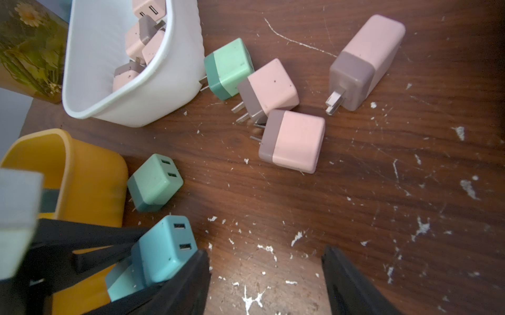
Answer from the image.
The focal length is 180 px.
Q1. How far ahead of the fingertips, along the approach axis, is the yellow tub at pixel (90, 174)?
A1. Roughly 9.9cm.

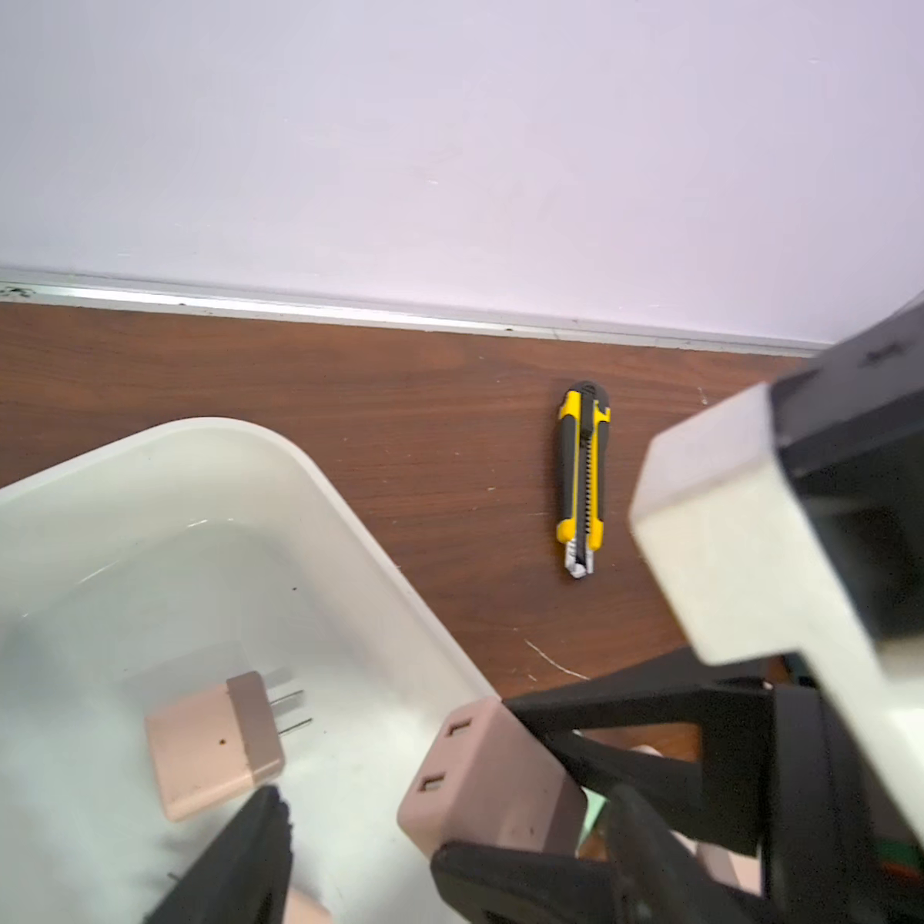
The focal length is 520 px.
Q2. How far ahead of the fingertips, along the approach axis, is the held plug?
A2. Roughly 3.1cm.

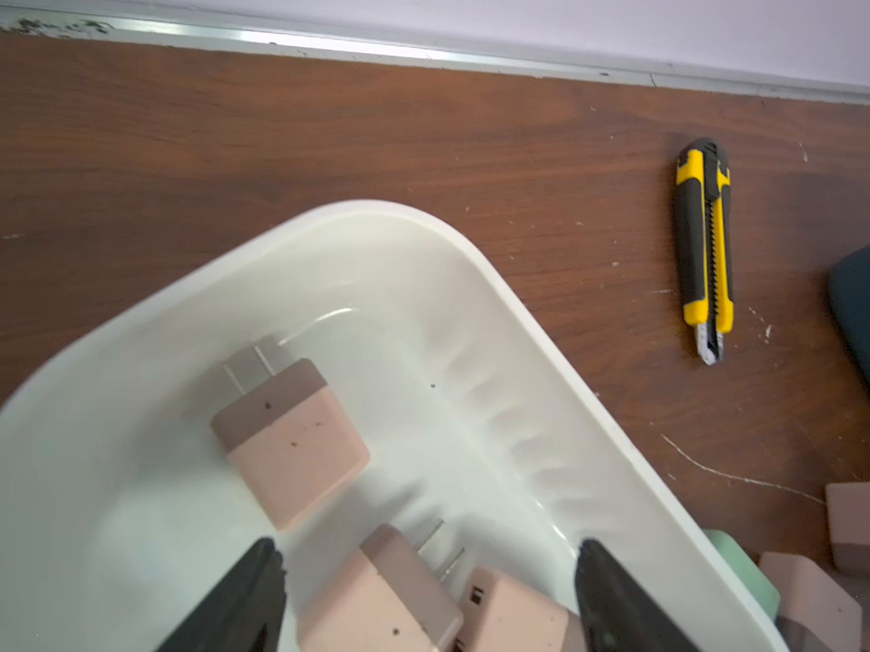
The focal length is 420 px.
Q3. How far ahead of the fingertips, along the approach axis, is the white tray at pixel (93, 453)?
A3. Roughly 3.5cm.

